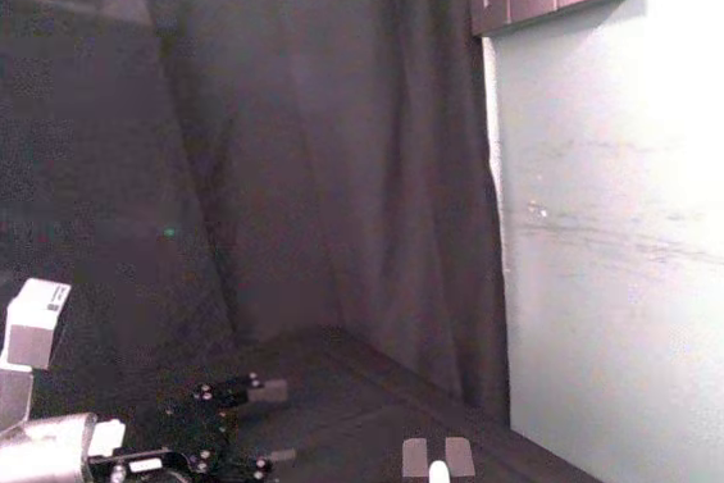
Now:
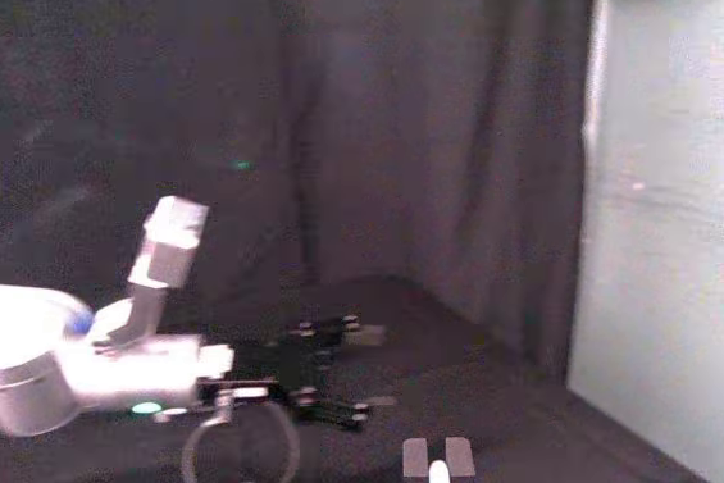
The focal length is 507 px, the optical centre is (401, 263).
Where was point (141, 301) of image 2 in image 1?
[8, 387]
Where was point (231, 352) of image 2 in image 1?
[123, 427]
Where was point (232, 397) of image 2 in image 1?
[126, 473]
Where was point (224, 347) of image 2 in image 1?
[117, 422]
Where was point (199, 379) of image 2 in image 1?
[92, 459]
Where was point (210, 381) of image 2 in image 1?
[104, 459]
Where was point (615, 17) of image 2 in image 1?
[500, 63]
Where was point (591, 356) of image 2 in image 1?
[528, 383]
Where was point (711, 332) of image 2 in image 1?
[628, 344]
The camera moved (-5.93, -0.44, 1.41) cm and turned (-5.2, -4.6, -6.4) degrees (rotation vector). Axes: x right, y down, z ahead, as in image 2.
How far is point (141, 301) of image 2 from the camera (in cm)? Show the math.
In image 1: (8, 387)
Lens distortion: small
Without the rotation = (8, 387) rotated by (5.2, 4.6, 6.4) degrees = (66, 295)
Parallax in x = 66 - 141 = -75 px
Pixels from centre = 66 - 401 = -335 px
Depth = (focal length · move right - pixels from centre · move ahead) / parallax = (507 · (-5.93) - (-335) · 1.41) / (-75) = (-3006.51 - (-472.35)) / (-75) = -2534.16 / (-75) = 33.8 cm
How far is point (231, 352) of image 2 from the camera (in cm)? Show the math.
In image 1: (123, 427)
Lens distortion: small
Without the rotation = (123, 427) rotated by (5.2, 4.6, 6.4) degrees = (166, 345)
Parallax in x = 166 - 231 = -65 px
Pixels from centre = 166 - 401 = -235 px
Depth = (focal length · move right - pixels from centre · move ahead) / parallax = (507 · (-5.93) - (-235) · 1.41) / (-65) = (-3006.51 - (-331.35)) / (-65) = -2675.16 / (-65) = 41.2 cm
